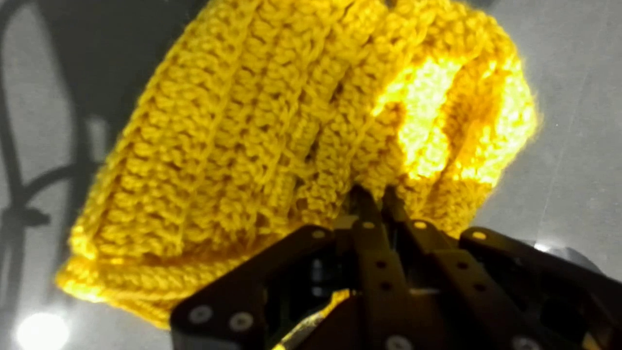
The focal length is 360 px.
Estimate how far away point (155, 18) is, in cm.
16.3
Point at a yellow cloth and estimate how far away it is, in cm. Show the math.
Pixel: (314, 96)
Opposite edges: (88, 195), (519, 59)
Apparent size = √((519 − 88)² + (195 − 59)²) = 452 px
Actual size ≈ 16.6 cm
Depth = focal length × actual size ÷ apparent size = 360 × 16.6 ÷ 452 = 13.2 cm
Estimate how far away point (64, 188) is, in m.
0.168
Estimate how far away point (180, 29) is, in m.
0.165
